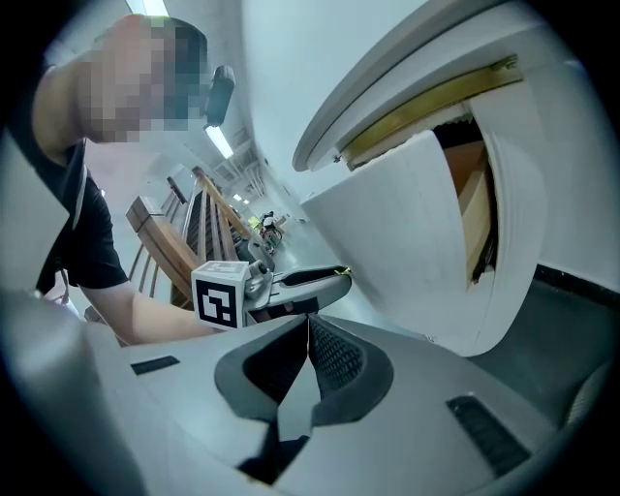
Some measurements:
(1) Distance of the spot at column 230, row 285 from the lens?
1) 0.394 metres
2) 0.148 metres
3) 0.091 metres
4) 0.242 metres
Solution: 2
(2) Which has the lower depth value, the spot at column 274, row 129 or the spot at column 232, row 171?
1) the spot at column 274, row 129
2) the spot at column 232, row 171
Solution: 1
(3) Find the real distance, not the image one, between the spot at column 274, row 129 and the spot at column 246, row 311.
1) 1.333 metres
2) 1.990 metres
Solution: 2
